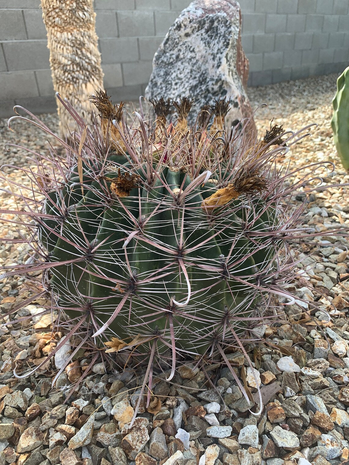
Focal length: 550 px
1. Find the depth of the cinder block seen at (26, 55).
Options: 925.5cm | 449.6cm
449.6cm
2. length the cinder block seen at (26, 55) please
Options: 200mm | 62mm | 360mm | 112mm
360mm
